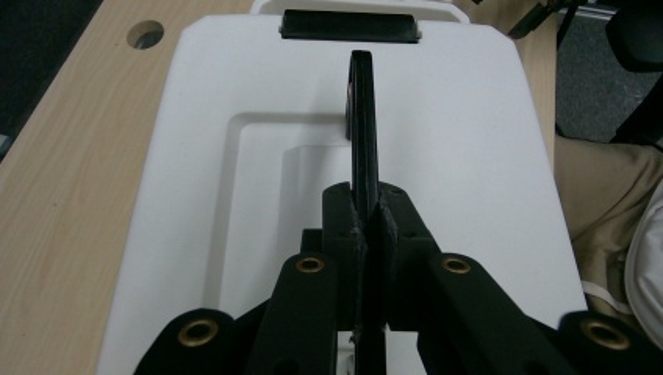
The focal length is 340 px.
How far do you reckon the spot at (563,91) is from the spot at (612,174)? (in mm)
Estimated: 832 millimetres.
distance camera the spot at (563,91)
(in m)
It's 1.105 metres away.
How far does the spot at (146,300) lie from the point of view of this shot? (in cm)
Around 10.8 centimetres.
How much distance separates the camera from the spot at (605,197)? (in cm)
About 43.3 centimetres.
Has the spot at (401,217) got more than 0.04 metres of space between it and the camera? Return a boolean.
True
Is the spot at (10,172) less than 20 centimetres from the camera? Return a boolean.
False
